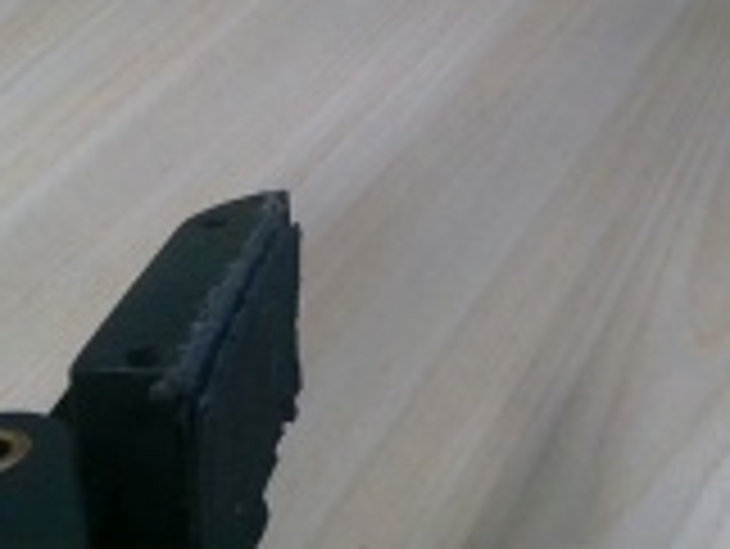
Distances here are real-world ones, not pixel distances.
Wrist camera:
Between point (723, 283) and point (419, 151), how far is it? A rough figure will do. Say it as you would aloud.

six centimetres

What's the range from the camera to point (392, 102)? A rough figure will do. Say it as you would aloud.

twenty centimetres

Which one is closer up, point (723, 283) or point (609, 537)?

point (609, 537)

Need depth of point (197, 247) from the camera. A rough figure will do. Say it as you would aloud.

nine centimetres

